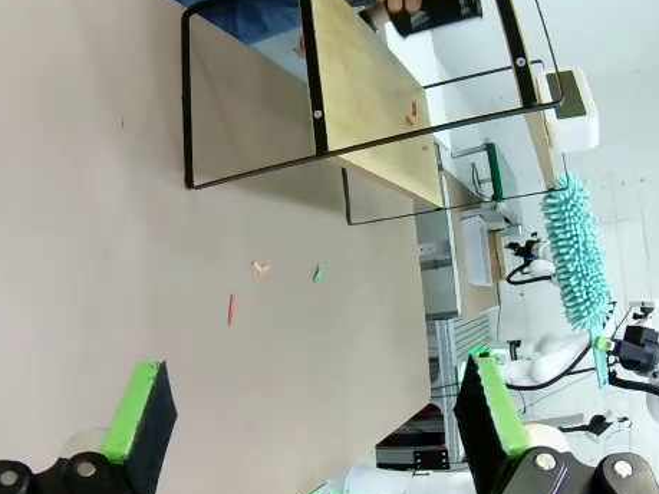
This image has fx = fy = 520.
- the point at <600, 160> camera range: 3368 millimetres
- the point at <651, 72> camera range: 3211 millimetres
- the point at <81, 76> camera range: 396 millimetres
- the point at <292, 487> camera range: 608 millimetres
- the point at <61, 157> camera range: 372 millimetres
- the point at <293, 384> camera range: 647 millimetres
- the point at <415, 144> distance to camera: 698 millimetres
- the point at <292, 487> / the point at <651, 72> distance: 3910 millimetres
